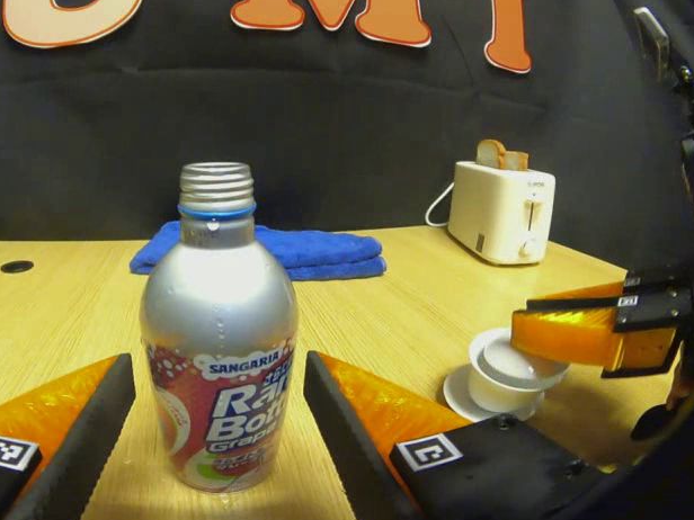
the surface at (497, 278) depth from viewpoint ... 0.506m
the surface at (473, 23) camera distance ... 0.540m
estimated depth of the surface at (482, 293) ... 0.455m
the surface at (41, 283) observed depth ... 0.326m
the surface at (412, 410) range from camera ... 0.113m
